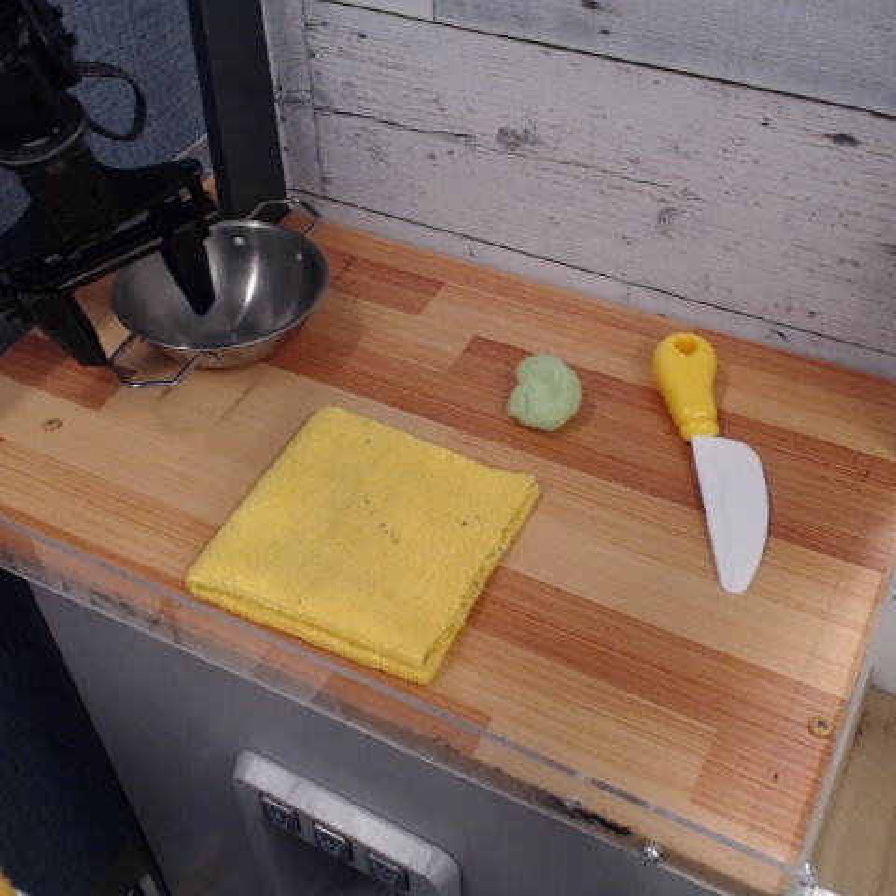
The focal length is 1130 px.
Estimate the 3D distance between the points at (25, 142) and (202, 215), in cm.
8.4
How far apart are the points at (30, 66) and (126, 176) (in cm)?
8.0
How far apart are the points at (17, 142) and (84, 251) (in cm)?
6.7
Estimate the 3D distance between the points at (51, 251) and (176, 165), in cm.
6.3
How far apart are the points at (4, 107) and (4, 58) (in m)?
0.018
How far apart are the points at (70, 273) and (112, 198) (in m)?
0.042
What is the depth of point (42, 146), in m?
0.419
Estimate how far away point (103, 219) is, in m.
0.455
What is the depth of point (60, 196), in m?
0.439
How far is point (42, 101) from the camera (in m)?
0.408
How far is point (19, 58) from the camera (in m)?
0.394
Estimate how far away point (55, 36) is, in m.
0.404
